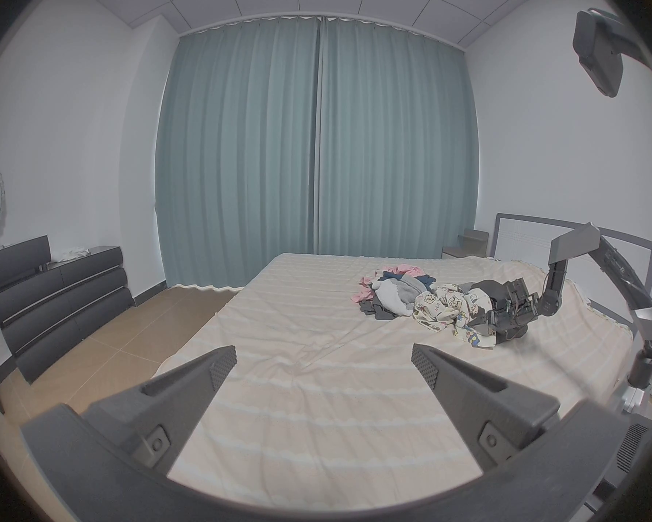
What's the distance between the spot at pixel column 363, row 158 and the spot at pixel column 272, row 139?
A. 303 cm
B. 81 cm
C. 157 cm
B.

What's the camera's distance to the spot at pixel column 196, row 194?
A. 105 cm
B. 148 cm
B.

Please identify which of the spot at pixel column 272, row 139 and the spot at pixel column 238, row 370 is nearest the camera.
A. the spot at pixel column 272, row 139
B. the spot at pixel column 238, row 370
B.

